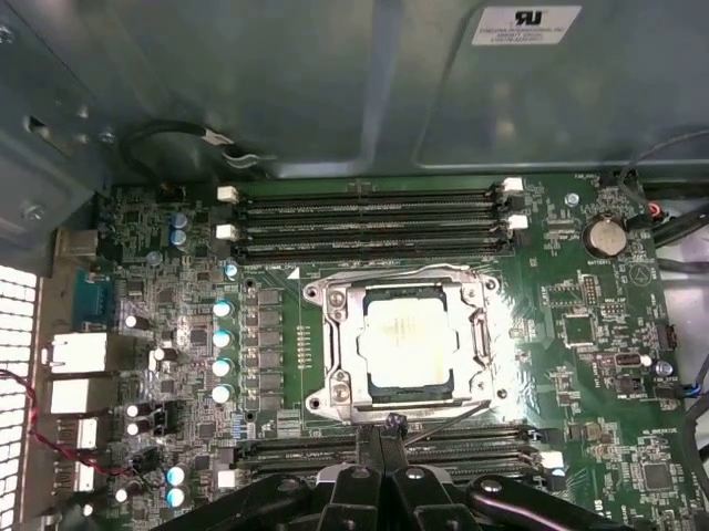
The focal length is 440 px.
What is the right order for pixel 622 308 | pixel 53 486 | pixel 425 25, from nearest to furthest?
pixel 425 25 → pixel 53 486 → pixel 622 308

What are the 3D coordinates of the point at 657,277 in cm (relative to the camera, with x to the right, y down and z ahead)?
(16.7, 0.3, 23.9)

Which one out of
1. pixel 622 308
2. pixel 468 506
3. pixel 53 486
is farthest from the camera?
pixel 622 308

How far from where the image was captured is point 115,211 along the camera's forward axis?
0.23m

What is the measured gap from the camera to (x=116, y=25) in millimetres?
133

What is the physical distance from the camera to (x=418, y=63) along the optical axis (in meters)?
0.16

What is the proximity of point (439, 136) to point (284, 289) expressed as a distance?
108 millimetres

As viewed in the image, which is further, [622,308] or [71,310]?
[622,308]

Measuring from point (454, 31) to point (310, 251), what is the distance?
0.13 metres

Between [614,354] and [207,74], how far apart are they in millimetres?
233

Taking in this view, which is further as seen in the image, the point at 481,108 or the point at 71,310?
the point at 71,310

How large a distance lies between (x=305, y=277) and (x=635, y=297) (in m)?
0.18

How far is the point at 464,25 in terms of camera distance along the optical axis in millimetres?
139

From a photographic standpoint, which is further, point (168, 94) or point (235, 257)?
point (235, 257)

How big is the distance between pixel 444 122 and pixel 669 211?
0.551 ft

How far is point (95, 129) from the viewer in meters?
0.18

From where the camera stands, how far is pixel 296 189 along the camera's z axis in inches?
9.47

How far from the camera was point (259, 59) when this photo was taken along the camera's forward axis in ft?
0.50

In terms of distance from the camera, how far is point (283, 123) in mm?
193

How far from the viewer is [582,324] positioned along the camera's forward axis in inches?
9.11

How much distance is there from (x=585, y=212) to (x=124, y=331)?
25.5cm

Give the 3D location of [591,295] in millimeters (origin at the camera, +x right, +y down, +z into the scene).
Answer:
(128, 13, 235)

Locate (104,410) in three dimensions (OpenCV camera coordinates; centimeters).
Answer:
(-11.7, 6.6, 20.6)
